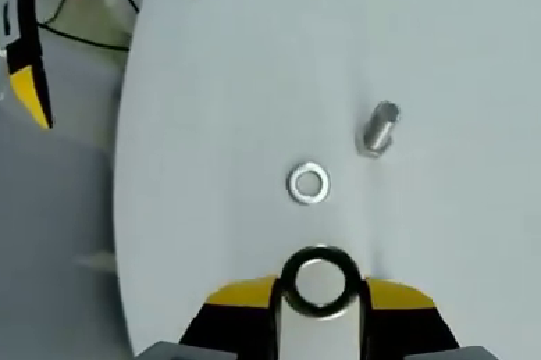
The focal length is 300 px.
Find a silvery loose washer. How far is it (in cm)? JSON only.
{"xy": [295, 178], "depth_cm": 25.0}
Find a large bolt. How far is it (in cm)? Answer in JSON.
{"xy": [378, 128], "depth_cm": 21.2}
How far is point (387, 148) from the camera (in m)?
0.250
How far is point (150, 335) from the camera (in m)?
0.209
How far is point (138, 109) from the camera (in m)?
0.274
